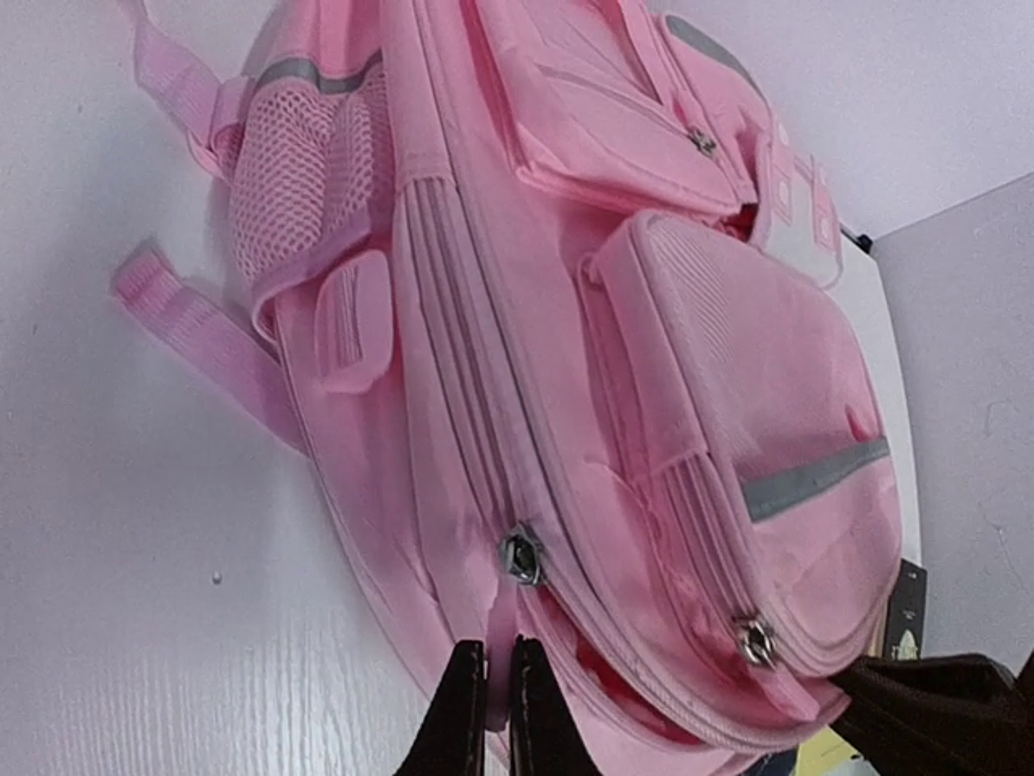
The longest measurement of the metal zip slider at 519,550 is around 1.2 cm.
From the camera's viewpoint, the closer of the metal zip slider at 519,550 and the bag at 533,230 is the metal zip slider.
Measured in 3D, the distance from the bag at 533,230 to the metal zip slider at 519,550 is 7.9 cm.
